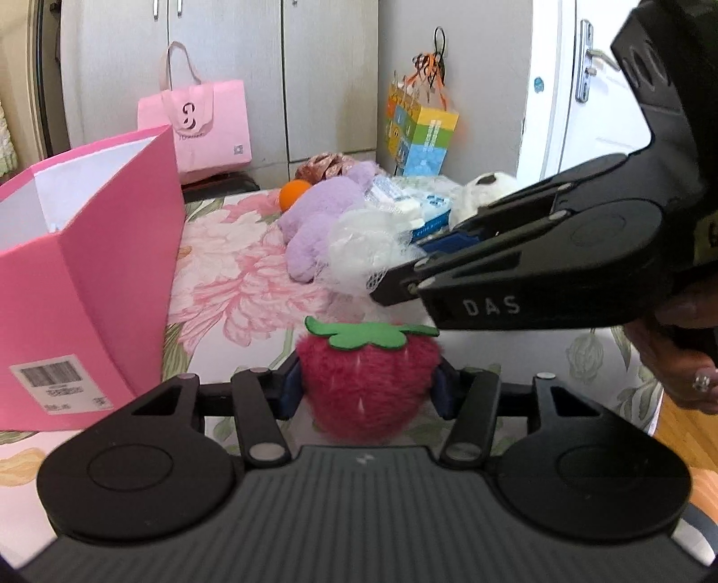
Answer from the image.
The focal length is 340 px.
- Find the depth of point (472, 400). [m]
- 0.085 m.
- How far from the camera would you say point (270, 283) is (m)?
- 0.245 m.
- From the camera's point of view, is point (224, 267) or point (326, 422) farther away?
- Point (224, 267).
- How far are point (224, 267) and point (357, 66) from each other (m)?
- 1.018 m.
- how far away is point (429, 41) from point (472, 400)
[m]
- 1.008 m.
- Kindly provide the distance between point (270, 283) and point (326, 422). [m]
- 0.145 m.
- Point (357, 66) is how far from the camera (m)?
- 0.985 m.
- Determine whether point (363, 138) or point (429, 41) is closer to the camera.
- Point (429, 41).
